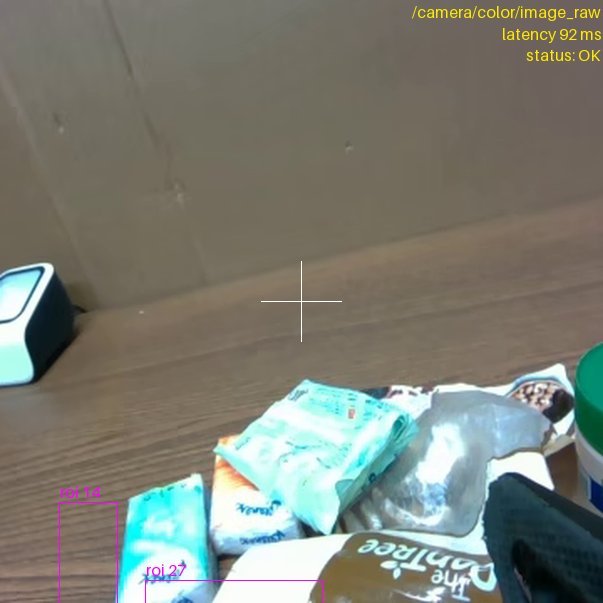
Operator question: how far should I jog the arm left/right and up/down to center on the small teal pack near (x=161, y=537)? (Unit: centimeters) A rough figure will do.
Left 4 cm, down 17 cm.
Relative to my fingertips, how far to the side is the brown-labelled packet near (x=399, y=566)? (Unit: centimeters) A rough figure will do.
Right 6 cm.
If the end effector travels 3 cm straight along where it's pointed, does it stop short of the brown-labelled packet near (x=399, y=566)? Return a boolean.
True
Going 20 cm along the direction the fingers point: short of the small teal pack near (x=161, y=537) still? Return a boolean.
False
